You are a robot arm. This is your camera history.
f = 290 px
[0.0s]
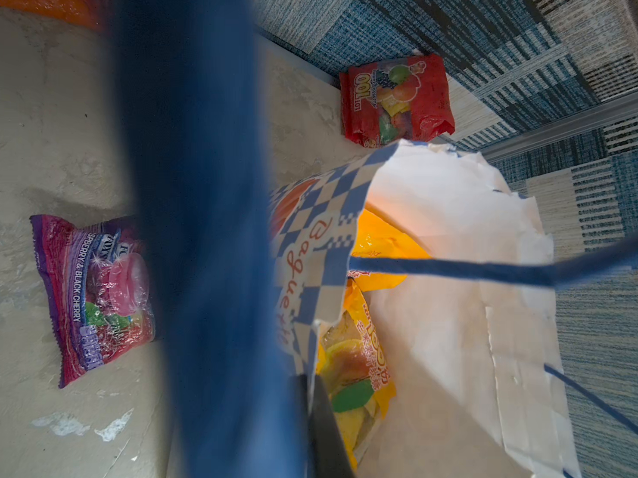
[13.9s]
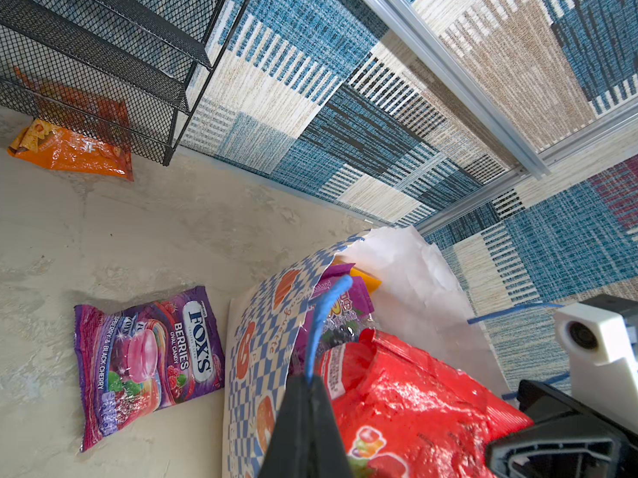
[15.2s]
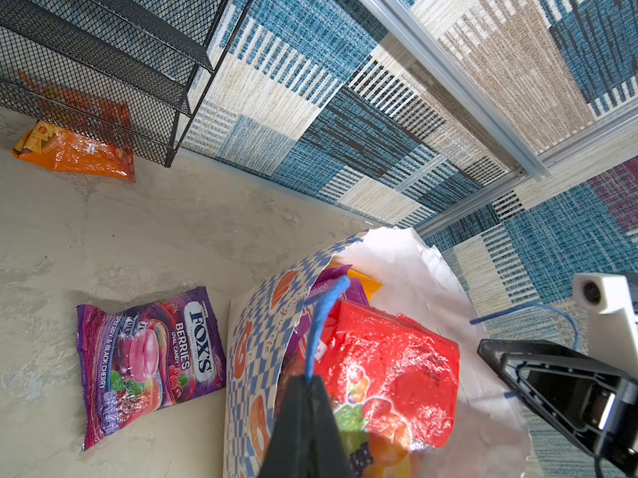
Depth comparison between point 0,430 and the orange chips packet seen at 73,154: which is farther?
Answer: orange chips packet seen at 73,154
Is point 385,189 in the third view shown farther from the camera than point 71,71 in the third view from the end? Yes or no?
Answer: Yes
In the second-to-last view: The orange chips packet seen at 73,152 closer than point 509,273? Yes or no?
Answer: Yes
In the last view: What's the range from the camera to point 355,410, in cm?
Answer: 23.5
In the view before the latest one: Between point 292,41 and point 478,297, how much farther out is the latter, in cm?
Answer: 39.8
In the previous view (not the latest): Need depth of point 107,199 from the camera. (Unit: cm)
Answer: 40.3
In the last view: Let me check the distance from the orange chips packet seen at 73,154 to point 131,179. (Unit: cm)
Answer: 7.7
